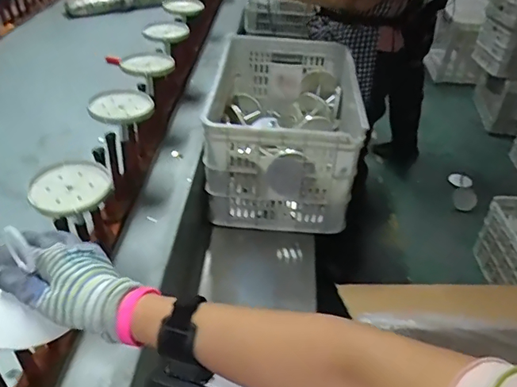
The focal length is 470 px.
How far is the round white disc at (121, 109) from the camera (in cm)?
84.5
